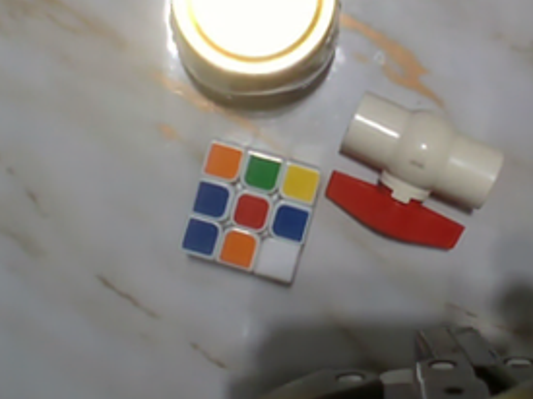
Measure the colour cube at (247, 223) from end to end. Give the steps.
Physical size ≈ 5.5 cm
Opposite edges: (235, 267), (268, 154)
Size in the image = √((268 - 235)² + (267 - 154)²) = 118 px
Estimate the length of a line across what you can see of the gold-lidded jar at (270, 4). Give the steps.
Physical size ≈ 7.1 cm
Opposite edges: (171, 4), (338, 4)
Size in the image = 338 - 171 = 167 px
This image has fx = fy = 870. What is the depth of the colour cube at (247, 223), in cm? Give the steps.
Depth = focal length × physical size / size in the image = 870 × 5.5 / 118 = 40.6 cm
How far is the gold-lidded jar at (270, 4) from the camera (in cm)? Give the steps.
Depth = focal length × physical size / size in the image = 870 × 7.1 / 167 = 37.0 cm
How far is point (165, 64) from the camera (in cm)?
45.7
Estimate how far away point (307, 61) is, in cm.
38.5
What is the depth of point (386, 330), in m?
0.461
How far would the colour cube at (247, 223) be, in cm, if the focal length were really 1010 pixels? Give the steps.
Depth = focal length × physical size / size in the image = 1010 × 5.5 / 118 = 47.1 cm
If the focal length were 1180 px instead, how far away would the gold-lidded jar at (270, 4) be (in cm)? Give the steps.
Depth = focal length × physical size / size in the image = 1180 × 7.1 / 167 = 50.2 cm
